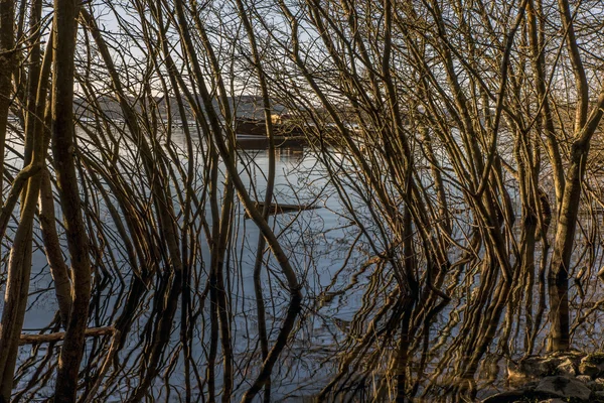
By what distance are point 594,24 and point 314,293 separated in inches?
172

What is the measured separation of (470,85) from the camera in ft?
26.4

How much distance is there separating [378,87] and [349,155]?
1.04m

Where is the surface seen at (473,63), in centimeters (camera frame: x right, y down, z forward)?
(187, -150, 741)

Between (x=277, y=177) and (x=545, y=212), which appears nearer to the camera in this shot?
(x=545, y=212)

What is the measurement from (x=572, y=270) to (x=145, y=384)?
643 cm

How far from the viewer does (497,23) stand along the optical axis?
7.63 metres

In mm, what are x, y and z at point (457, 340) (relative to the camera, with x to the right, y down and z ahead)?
(1439, 1281, 6289)

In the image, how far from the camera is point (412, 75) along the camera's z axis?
7520 millimetres

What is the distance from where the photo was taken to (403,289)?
7898 millimetres

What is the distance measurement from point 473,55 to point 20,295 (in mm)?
5601

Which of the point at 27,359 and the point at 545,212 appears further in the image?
the point at 545,212

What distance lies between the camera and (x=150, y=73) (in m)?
6.52

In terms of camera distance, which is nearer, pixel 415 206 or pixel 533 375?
pixel 533 375

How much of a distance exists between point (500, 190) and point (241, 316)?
3.76 meters

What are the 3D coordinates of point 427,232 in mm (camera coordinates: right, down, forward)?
(1459, 357, 7914)

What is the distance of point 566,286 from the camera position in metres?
8.39

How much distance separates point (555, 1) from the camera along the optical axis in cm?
761

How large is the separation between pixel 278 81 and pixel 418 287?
292cm

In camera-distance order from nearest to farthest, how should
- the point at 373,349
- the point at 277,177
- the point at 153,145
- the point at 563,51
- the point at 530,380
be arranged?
the point at 530,380
the point at 373,349
the point at 153,145
the point at 563,51
the point at 277,177

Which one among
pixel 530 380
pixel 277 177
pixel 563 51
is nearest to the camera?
pixel 530 380

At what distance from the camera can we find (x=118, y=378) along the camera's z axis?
5.26 metres

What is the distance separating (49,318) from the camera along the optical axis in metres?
7.24
